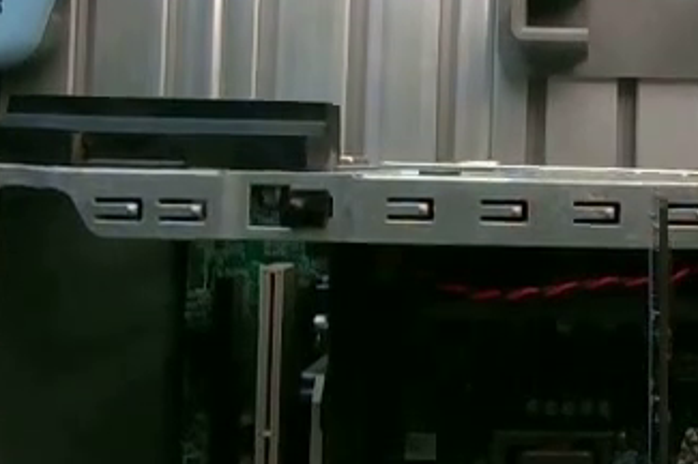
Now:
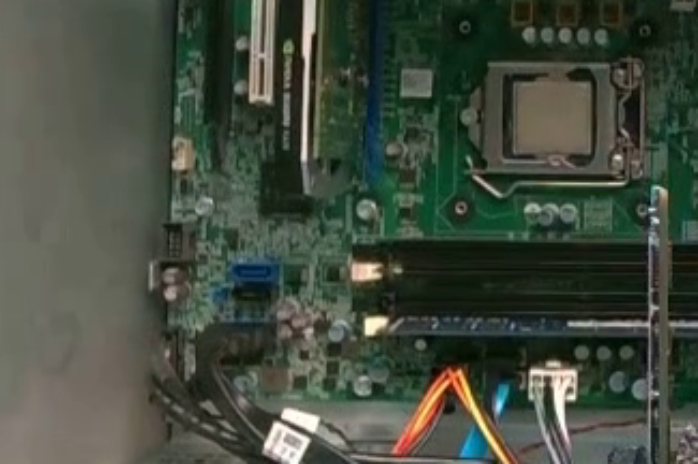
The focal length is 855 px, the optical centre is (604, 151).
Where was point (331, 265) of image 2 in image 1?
out of view
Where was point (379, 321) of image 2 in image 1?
out of view
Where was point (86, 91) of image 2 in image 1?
out of view
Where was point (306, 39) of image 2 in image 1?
out of view
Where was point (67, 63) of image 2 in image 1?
out of view
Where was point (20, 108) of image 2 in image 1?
out of view
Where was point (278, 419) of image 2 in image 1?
out of view
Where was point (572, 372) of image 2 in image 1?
out of view
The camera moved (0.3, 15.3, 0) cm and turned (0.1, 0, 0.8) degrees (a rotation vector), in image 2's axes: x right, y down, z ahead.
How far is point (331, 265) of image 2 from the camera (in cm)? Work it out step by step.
Match in image 1: out of view, so can't triangulate
Depth ≈ 34.9 cm
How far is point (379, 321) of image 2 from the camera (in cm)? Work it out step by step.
Match in image 1: out of view, so can't triangulate
Depth ≈ 32.8 cm
